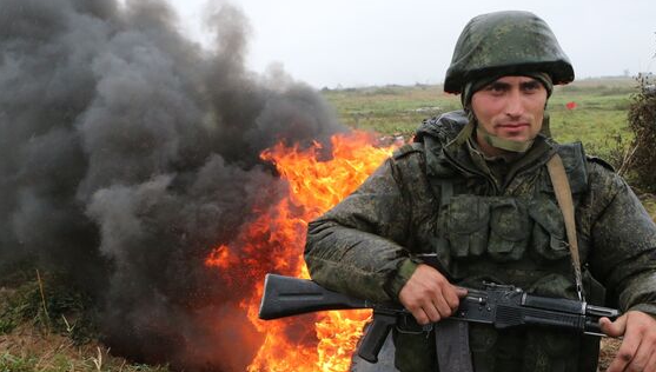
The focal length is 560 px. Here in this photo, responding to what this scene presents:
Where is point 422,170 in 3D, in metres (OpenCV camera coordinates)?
(0.33, -0.06, 1.96)

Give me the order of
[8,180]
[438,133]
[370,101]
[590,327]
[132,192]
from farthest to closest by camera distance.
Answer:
[370,101]
[8,180]
[132,192]
[438,133]
[590,327]

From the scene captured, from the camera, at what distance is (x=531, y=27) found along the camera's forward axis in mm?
1879

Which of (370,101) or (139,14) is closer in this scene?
(139,14)

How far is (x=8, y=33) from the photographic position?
29.5 ft

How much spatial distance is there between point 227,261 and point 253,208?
0.66 meters

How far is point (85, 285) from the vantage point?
641cm

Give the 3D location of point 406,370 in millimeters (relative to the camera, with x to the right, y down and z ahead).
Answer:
(273, 636, 1922)

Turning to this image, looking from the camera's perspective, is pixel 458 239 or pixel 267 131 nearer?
pixel 458 239

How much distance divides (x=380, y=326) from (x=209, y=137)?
6.55 m

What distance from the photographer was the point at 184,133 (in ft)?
25.2

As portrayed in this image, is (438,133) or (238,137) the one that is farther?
(238,137)

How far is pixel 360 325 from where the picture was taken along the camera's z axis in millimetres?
4991

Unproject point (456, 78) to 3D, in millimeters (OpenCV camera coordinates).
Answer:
(455, -382, 1976)

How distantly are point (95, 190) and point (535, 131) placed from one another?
6.01 m

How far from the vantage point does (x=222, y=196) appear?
638 cm

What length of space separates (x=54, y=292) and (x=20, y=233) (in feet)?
4.15

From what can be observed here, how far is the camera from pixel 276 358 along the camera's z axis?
16.9ft

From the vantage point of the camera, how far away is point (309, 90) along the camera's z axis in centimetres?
909

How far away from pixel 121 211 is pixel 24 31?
182 inches

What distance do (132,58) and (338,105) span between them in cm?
3423

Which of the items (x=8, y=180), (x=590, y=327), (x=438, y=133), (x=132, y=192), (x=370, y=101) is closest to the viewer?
(x=590, y=327)

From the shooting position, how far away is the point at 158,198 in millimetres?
6265
